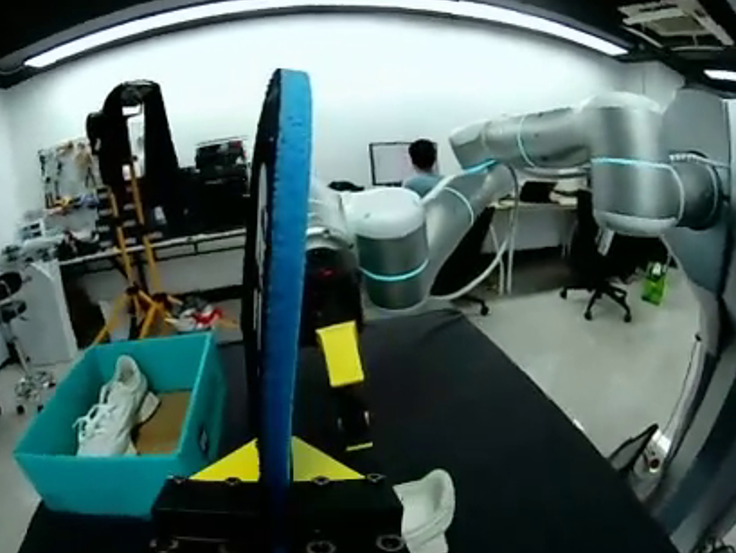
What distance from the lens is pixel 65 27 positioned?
1.787m

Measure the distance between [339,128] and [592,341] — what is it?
8.342ft

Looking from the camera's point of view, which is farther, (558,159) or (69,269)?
(69,269)

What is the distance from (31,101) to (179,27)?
1563 millimetres

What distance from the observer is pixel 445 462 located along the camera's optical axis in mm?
567

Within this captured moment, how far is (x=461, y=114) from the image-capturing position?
3.219 metres

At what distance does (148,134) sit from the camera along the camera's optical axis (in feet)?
6.197

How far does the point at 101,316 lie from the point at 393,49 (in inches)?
136.39

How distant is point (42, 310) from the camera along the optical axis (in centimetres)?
204.9

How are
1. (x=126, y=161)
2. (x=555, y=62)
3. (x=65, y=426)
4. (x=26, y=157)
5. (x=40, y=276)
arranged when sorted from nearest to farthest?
(x=65, y=426) < (x=126, y=161) < (x=40, y=276) < (x=26, y=157) < (x=555, y=62)

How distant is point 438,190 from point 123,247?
2503 mm

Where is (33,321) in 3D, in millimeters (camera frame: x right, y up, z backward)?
(-2493, -324, -2036)

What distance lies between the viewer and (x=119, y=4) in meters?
1.893

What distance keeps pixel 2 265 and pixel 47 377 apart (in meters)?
1.273

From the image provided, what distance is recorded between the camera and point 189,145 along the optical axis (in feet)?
8.986

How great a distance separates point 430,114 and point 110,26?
271.8cm

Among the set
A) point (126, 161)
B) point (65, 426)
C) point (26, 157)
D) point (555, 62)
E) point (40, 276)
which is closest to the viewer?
point (65, 426)

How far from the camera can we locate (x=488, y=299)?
3032mm

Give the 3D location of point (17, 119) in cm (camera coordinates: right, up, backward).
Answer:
(-310.6, 156.4, -216.0)

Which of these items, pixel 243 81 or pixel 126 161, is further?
pixel 243 81

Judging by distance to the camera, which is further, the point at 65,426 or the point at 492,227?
the point at 492,227

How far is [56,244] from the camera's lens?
232.9cm

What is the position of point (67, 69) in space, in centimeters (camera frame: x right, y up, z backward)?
(-250.6, 193.7, -220.9)
